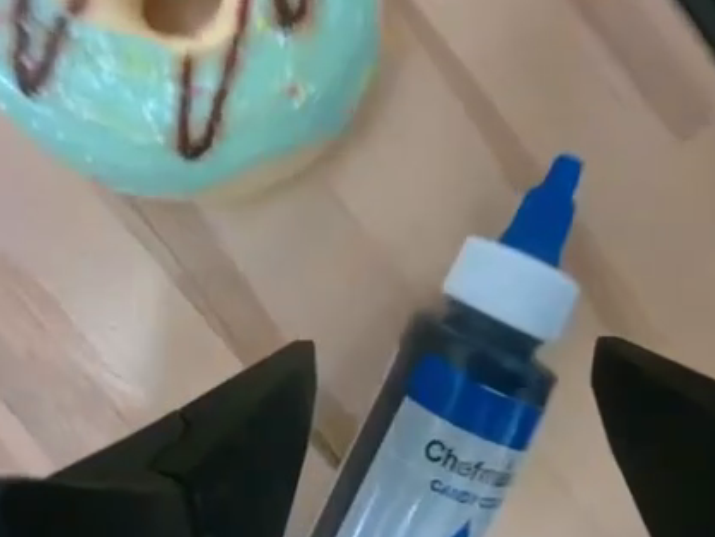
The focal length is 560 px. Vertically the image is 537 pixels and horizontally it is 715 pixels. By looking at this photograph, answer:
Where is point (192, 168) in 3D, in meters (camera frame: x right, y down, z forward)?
(-0.035, -0.021, 0.123)

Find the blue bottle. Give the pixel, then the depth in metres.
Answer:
[468, 402], 0.095 metres

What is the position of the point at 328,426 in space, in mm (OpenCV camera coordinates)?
(-7, 41, 147)

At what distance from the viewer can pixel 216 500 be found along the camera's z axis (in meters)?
0.07

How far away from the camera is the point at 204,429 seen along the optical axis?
0.07 metres

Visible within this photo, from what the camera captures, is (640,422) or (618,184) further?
(618,184)

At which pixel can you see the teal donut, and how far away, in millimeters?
(170, 52), 119 millimeters

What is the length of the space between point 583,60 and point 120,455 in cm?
14.2

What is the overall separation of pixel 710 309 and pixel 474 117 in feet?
0.29

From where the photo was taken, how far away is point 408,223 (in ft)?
0.48

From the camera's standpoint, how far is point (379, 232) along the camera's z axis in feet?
0.48

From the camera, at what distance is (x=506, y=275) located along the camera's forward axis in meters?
0.10

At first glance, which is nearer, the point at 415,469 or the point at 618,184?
the point at 415,469

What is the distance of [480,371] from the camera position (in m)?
0.10

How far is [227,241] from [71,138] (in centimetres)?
4.1

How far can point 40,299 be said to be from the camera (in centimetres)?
14.3

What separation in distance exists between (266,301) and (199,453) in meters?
0.08

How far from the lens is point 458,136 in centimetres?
14.5

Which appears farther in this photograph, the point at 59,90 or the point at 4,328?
the point at 4,328
